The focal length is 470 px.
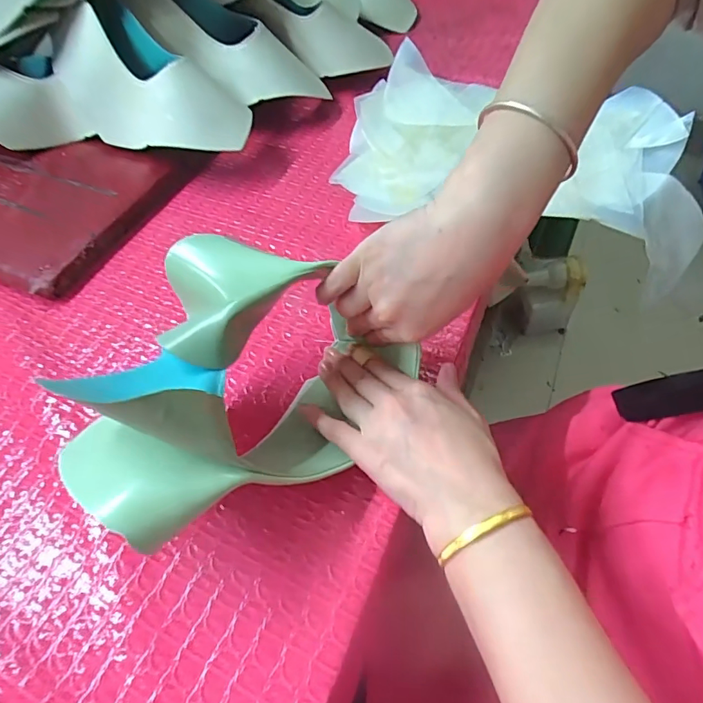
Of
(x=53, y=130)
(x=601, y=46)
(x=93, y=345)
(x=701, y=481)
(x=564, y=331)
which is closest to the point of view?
(x=601, y=46)

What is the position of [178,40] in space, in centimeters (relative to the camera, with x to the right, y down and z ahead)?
(-18.6, -33.5, 50.6)

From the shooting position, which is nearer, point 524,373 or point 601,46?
point 601,46

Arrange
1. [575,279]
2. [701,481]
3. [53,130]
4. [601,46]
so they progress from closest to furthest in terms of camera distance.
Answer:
[601,46] < [701,481] < [53,130] < [575,279]

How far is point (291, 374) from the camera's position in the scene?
0.35m

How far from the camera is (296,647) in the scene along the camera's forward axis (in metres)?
0.25

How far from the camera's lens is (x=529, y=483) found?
0.42 m

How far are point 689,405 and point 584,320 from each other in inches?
37.55

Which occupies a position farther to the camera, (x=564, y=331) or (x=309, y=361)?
(x=564, y=331)

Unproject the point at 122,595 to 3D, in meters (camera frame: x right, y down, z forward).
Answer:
(-0.131, 0.140, 0.269)

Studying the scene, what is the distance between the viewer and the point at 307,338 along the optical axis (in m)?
0.37

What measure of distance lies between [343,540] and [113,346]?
0.792 ft

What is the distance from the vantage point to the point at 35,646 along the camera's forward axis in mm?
257

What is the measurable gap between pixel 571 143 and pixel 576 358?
3.769 ft

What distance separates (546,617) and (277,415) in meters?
0.20

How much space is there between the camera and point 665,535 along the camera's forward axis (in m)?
0.30

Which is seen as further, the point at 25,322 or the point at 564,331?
the point at 564,331

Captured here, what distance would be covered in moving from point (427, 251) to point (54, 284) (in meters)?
0.34

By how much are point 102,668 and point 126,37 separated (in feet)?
1.80

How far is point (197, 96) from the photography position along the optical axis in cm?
46.0

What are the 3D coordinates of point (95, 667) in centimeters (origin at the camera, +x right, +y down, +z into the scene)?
(-13.6, 16.8, 25.0)

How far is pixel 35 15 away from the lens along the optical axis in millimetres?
457

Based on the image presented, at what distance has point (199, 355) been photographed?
0.860 ft
